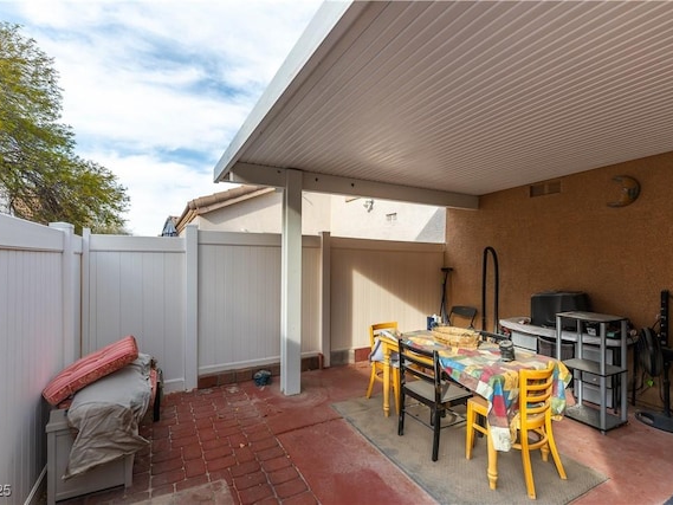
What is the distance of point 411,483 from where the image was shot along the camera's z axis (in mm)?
2512

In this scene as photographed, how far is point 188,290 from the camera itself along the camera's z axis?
4.12 m

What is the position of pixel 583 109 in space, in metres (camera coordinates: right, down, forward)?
(1.95, -1.13, 2.68)

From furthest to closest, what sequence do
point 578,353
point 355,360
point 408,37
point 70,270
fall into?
point 355,360, point 578,353, point 70,270, point 408,37

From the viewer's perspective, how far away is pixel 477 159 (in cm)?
393

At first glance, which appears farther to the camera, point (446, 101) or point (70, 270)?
point (70, 270)

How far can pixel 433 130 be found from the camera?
3.06 m

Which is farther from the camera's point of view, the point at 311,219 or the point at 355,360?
the point at 311,219

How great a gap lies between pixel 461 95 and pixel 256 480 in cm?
329

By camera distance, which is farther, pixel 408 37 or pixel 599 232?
pixel 599 232

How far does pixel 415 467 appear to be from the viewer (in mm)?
2687

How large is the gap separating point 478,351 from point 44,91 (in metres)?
9.88

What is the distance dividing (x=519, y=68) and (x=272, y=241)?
3.46 metres

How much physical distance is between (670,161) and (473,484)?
4.02 metres

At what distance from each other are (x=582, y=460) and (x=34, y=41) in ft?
37.7

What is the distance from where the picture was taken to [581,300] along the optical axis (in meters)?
4.27

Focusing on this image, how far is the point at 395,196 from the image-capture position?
16.5ft

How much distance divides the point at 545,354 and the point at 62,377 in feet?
16.9

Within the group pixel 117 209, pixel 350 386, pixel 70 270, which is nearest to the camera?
pixel 70 270

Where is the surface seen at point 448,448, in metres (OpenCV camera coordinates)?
(1.00, 1.75, 2.98)

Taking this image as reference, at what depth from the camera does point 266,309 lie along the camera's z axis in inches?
186

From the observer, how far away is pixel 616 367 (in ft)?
11.6

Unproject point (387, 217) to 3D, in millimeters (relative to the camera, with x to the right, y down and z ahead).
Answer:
(1229, -874, 8124)
